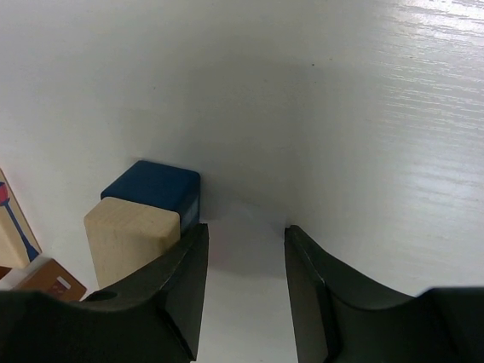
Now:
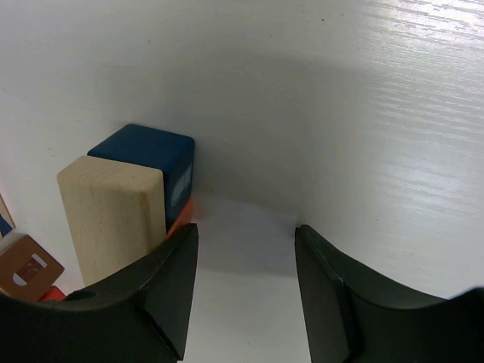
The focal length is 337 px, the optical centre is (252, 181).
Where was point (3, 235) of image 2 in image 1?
[31, 260]
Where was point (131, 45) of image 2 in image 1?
[139, 91]
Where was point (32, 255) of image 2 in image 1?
[57, 277]
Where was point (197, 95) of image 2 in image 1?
[201, 133]
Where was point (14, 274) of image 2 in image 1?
hidden
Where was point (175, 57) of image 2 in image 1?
[179, 100]
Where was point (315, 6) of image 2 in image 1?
[306, 52]
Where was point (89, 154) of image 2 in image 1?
[107, 194]
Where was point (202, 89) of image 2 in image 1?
[205, 128]
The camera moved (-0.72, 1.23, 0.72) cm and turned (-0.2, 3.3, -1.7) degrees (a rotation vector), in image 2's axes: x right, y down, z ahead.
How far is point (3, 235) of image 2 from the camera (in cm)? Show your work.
Same point in image 1: (31, 260)
Lens distortion: small
With the camera's turn undone = (31, 260) rotated by (0.2, -3.3, 1.7) degrees = (0, 255)
Shift in y = 255 - 235 = 20 px
Pixels from centre = 255 - 181 = 74 px
Depth = (focal length × move down - pixels from centre × move ahead) / shift = (337 × 1.23 - 74 × 0.72) / 20 = (414.51 - 53.28) / 20 = 361.23 / 20 = 18.1 cm
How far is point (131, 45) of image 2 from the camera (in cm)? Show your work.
Same point in image 1: (139, 91)
Lens distortion: small
With the camera's turn undone = (139, 91) rotated by (0.2, -3.3, 1.7) degrees = (120, 84)
Shift in y = 84 - 45 = 39 px
Pixels from centre = 84 - 181 = -97 px
Depth = (focal length × move down - pixels from centre × move ahead) / shift = (337 × 1.23 - (-97) × 0.72) / 39 = (414.51 - (-69.84)) / 39 = 484.35 / 39 = 12.4 cm
